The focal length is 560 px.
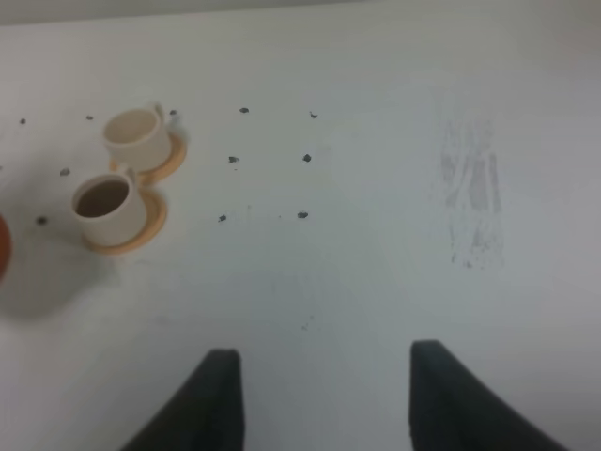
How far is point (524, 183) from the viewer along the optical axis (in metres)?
0.47

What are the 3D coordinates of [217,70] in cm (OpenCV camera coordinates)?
(-9.1, -17.9, 64.0)

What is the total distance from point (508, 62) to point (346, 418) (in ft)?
1.31

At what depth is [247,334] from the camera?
413 millimetres

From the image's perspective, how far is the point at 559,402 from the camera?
350 millimetres

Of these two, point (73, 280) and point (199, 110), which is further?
point (199, 110)

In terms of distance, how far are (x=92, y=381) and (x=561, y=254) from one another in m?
0.35

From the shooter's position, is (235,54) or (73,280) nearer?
(73,280)

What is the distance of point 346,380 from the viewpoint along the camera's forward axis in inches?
14.92

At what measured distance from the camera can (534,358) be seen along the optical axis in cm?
37.0

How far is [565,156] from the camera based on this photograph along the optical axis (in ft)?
1.57

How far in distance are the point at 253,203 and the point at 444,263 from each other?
17.3cm

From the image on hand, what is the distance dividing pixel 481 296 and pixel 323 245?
12.6cm

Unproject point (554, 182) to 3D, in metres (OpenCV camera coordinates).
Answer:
(0.208, -0.038, 0.463)

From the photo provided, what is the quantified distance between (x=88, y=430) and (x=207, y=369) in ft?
1.06

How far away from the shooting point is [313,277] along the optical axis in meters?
0.44

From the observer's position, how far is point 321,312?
41.6cm

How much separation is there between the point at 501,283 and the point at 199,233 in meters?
0.24

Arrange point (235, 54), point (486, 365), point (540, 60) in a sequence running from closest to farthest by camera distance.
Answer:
point (486, 365) < point (540, 60) < point (235, 54)

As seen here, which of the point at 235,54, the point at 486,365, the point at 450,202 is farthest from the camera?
the point at 235,54

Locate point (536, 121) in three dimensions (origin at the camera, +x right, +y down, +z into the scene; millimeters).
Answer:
(214, -97, 512)

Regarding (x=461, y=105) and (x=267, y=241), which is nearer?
(x=267, y=241)

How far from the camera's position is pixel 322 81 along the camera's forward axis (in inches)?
23.60
